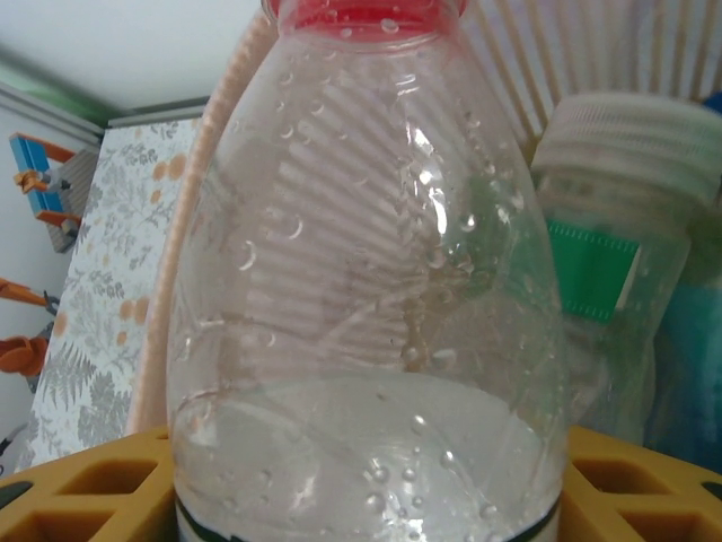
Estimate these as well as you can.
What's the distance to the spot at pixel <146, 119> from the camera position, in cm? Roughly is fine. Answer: Approximately 71 centimeters.
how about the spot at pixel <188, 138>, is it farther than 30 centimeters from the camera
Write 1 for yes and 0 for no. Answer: 1
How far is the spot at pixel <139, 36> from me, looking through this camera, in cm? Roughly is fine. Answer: 53 centimeters.
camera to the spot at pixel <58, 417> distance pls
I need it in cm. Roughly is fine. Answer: It's roughly 65 centimeters from the lens.
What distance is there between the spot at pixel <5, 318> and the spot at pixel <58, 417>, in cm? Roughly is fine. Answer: 20 centimeters or so.
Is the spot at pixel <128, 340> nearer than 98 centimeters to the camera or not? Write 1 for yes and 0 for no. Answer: 1
